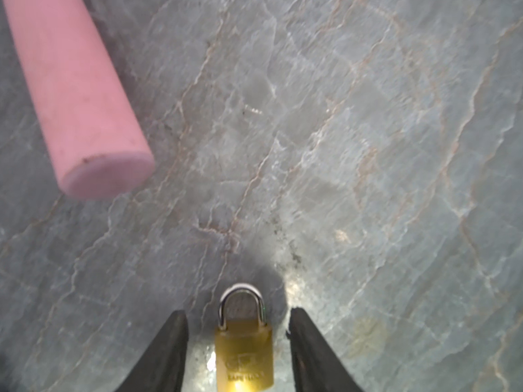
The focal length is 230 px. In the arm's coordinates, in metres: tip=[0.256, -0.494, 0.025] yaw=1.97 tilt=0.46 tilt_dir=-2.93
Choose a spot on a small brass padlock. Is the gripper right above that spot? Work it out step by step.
Small brass padlock: at (244, 353)
Spot straight below the gripper: (232, 324)
Offset right in the picture ≈ 0.004 m
Offset up in the picture ≈ -0.010 m
Picture right, in the arm's axes = (cos(yaw), sin(yaw)) = (cos(1.97), sin(1.97)) = (-0.389, 0.921)
Picture up, in the arm's axes = (-sin(yaw), cos(yaw)) = (-0.921, -0.389)
Move = offset right * picture right + offset up * picture up = 0.004 * (-0.389, 0.921) + (-0.010) * (-0.921, -0.389) = (0.008, 0.008) m
Target = tip + move = (0.256, -0.494) + (0.008, 0.008) = (0.264, -0.486) m
Length of the move = sqrt(0.008^2 + 0.008^2) = 0.011 m
Lined up (within 0.02 m)? 0.011 < 0.02, so yes
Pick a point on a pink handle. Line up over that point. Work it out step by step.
Pink handle: at (74, 93)
Spot straight below the gripper: (232, 324)
Offset right in the picture ≈ -0.044 m
Offset up in the picture ≈ 0.076 m
Picture right, in the arm's axes = (cos(yaw), sin(yaw)) = (cos(1.97), sin(1.97)) = (-0.389, 0.921)
Picture up, in the arm's axes = (-sin(yaw), cos(yaw)) = (-0.921, -0.389)
Move = offset right * picture right + offset up * picture up = -0.044 * (-0.389, 0.921) + 0.076 * (-0.921, -0.389) = (-0.053, -0.070) m
Target = tip + move = (0.256, -0.494) + (-0.053, -0.070) = (0.203, -0.564) m
Length of the move = sqrt((-0.053)^2 + (-0.070)^2) = 0.088 m
Lined up already (within 0.02 m)? 0.088 >= 0.02, so no
